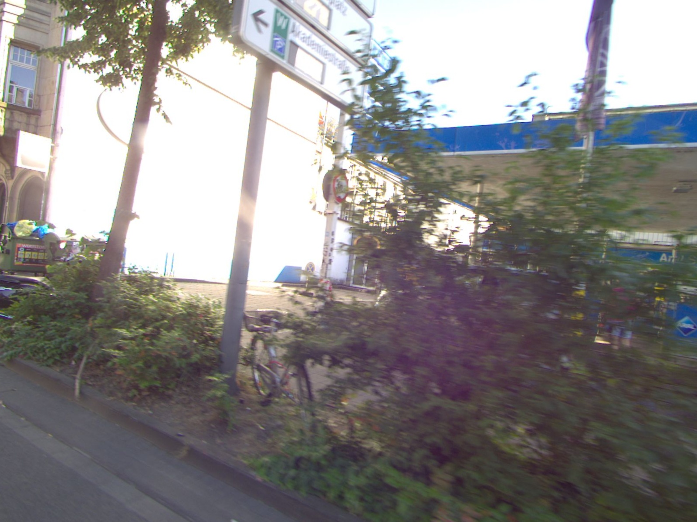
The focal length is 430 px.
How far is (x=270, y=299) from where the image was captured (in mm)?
14677

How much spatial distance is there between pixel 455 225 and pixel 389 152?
2.21 feet

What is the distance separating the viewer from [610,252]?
2.77 meters

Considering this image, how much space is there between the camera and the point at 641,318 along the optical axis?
209cm

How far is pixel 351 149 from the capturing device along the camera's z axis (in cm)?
331

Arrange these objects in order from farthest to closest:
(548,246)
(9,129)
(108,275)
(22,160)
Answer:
(9,129), (22,160), (108,275), (548,246)

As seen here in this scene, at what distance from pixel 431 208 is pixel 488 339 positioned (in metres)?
1.12

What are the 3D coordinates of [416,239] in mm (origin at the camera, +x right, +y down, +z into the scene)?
(460, -141, 2900)

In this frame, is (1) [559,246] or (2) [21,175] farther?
(2) [21,175]

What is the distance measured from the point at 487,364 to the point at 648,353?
13.4ft

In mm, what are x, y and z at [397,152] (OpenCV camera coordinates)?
(342, -725, 2990)

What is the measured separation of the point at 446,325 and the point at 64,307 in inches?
184

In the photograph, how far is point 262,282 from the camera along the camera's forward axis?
21284mm

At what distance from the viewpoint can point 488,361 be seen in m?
6.29

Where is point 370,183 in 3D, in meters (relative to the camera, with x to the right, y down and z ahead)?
(0.16, -0.54, 3.14)

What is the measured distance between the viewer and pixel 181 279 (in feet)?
56.0

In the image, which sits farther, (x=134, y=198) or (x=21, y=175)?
(x=21, y=175)

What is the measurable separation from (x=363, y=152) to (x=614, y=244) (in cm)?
178

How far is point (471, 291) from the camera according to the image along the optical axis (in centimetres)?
338

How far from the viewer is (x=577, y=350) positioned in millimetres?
2173

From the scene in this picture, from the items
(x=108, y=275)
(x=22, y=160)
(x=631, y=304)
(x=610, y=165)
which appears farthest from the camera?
(x=22, y=160)

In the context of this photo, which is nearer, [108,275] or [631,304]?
[631,304]

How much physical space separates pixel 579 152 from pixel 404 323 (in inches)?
50.9
